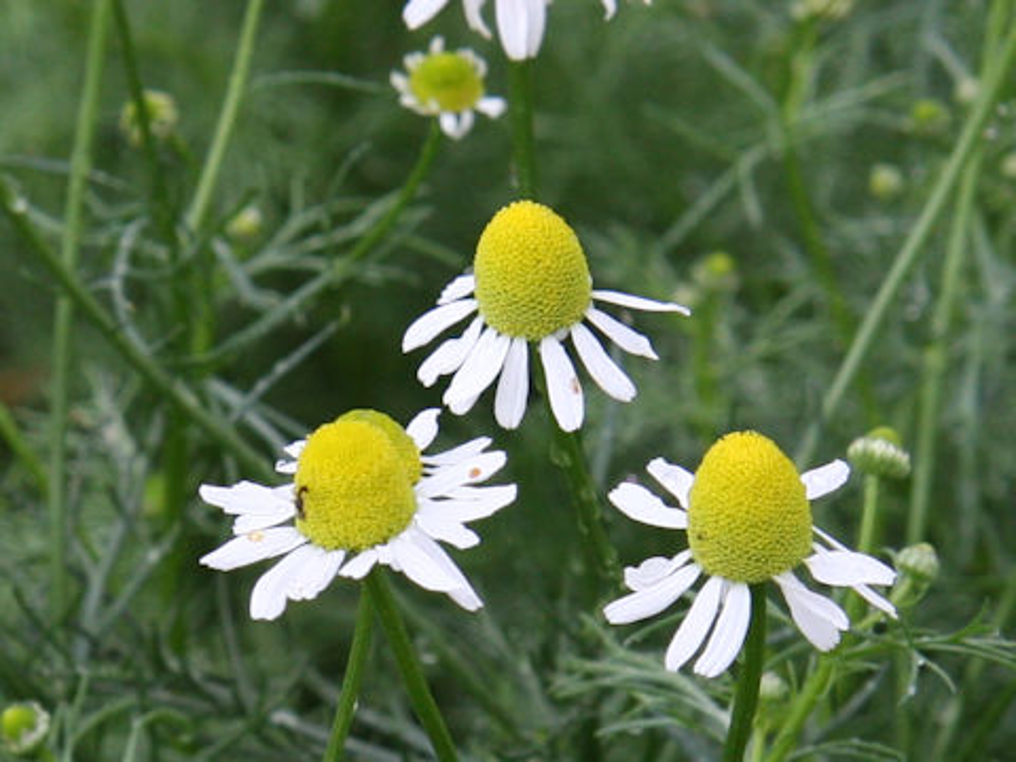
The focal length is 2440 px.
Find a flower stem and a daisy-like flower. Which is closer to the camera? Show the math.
Flower stem: pixel (521, 125), depth ≈ 17.7 cm
Daisy-like flower: pixel (360, 511), depth ≈ 14.8 cm
Compare the depths: 14.8 < 17.7
Closer: daisy-like flower
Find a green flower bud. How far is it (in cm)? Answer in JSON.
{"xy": [879, 454], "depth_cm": 17.6}
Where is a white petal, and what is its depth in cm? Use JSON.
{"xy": [252, 549], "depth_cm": 15.0}
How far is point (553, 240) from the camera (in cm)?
15.8
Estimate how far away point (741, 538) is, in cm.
14.9
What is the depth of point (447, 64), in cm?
20.8
